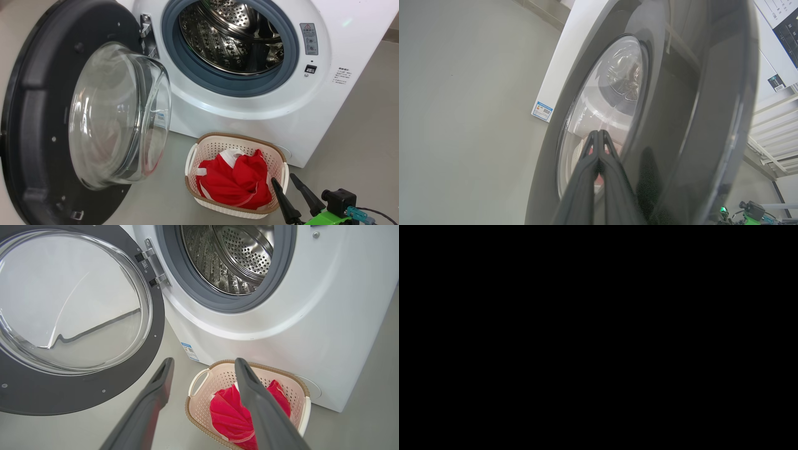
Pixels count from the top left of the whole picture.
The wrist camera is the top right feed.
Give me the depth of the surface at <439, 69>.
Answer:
From the viewpoint of this photo, the surface at <439, 69> is 646mm away.
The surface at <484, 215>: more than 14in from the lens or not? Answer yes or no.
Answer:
yes
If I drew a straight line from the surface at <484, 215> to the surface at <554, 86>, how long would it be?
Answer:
The Euclidean distance from the surface at <484, 215> to the surface at <554, 86> measures 489mm.
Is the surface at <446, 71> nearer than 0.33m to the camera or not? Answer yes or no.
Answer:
no
